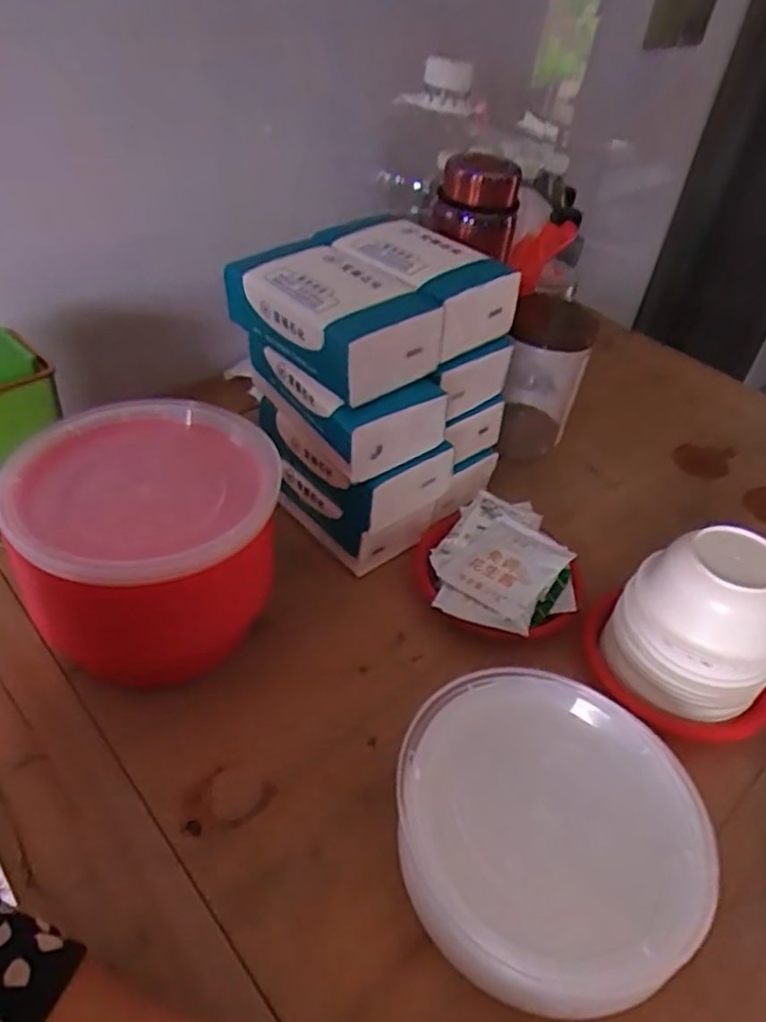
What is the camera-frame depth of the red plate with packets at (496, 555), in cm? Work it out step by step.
Edges: (416, 558), (576, 558)
Physical span across the line of sight ~ 13.8 cm
Span in the image = 576 - 416 = 160 px
Focal length ~ 680 px
Depth = focal length * physical span / span in the image = 680 * 13.8 / 160 = 58.6 cm
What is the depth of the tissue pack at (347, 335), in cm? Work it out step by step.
Edges: (255, 256), (423, 378)
Physical span across the line of sight ~ 16.3 cm
Span in the image = sqrt((423 - 255)**2 + (378 - 256)**2) = 208 px
Depth = focal length * physical span / span in the image = 680 * 16.3 / 208 = 53.3 cm
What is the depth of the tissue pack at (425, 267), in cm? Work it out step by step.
Edges: (361, 221), (478, 348)
Physical span across the line of sight ~ 14.6 cm
Span in the image = sqrt((478 - 361)**2 + (348 - 221)**2) = 173 px
Depth = focal length * physical span / span in the image = 680 * 14.6 / 173 = 57.4 cm
